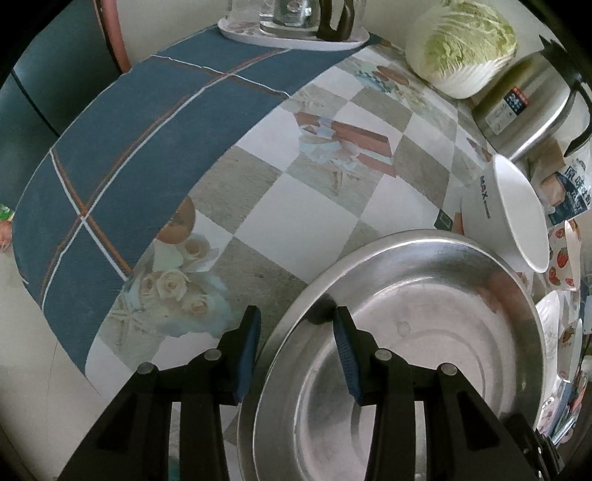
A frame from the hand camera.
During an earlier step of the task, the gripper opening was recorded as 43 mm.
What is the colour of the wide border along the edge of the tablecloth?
The wide border of the tablecloth is dark blue.
depth from camera for the surface at (162, 161)
Use cm. Tell me briefly.
That's 15.6 centimeters.
depth from camera for the surface at (176, 88)
Use cm. Tell me briefly.
Roughly 18.1 centimeters from the viewpoint.
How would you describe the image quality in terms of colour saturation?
Somewhat muted and desaturated.
Compute the depth of the surface at (257, 138) in camera coordinates. Use cm. Tell me briefly.
I'd say 16.9 centimeters.
What's the depth to the basin located at (426, 333)? Use cm. Tell me briefly.
12.9 centimeters, roughly.
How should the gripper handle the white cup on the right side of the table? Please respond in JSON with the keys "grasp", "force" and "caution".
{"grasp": "pinch the rim or close around the sides", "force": "gentle", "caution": "keep it upright and avoid striking nearby objects"}
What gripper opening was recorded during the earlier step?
The recorded gripper opening was 43 mm.
